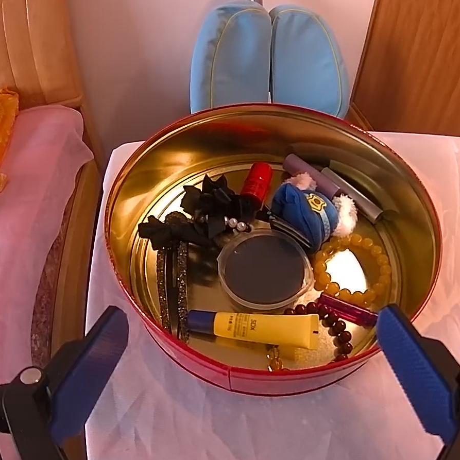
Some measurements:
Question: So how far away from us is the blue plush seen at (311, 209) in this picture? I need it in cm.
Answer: 26.3 cm

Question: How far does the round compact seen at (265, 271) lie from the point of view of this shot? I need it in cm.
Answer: 25.9 cm

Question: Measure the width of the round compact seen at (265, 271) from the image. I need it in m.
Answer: 0.075 m

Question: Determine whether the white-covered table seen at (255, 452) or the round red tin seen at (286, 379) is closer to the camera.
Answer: The round red tin

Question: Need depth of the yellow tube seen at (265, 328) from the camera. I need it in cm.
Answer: 22.4 cm

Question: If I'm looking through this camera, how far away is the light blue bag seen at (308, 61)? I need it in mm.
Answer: 739 mm

